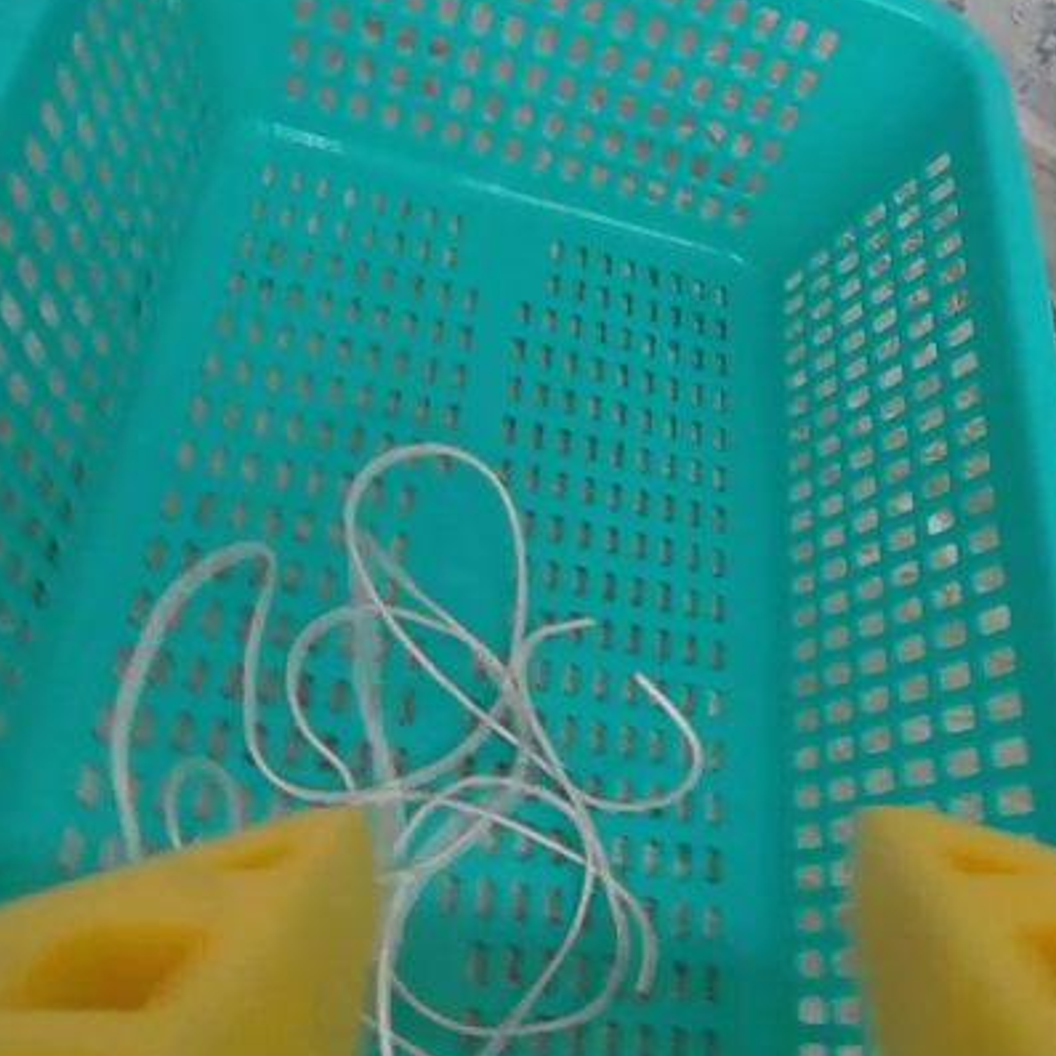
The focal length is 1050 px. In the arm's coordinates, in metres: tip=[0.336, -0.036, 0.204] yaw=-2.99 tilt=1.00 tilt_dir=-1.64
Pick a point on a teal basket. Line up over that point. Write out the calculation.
Teal basket: at (323, 150)
Where the gripper would land: (355, 984)
Offset right in the picture ≈ -0.042 m
Offset up in the picture ≈ 0.252 m
Picture right, in the arm's axes = (cos(yaw), sin(yaw)) = (cos(-2.99), sin(-2.99)) = (-0.989, -0.151)
Picture up, in the arm's axes = (-sin(yaw), cos(yaw)) = (0.151, -0.989)
Move = offset right · picture right + offset up · picture up = -0.042 · (-0.989, -0.151) + 0.252 · (0.151, -0.989) = (0.080, -0.243) m
Goal = tip + move = (0.336, -0.036) + (0.080, -0.243) = (0.416, -0.279) m
Distance to move = √(0.080² + (-0.243)²) = 0.256 m
Already lined up (within 0.02 m)? 0.256 ≥ 0.02, so no
